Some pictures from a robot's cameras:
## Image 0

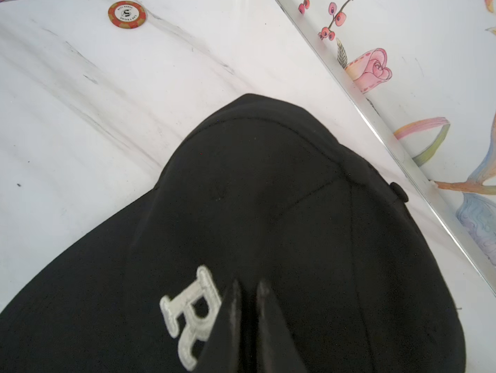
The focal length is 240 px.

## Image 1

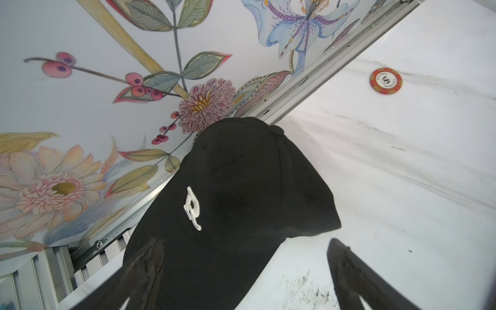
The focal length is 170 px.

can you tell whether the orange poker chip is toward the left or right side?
Right
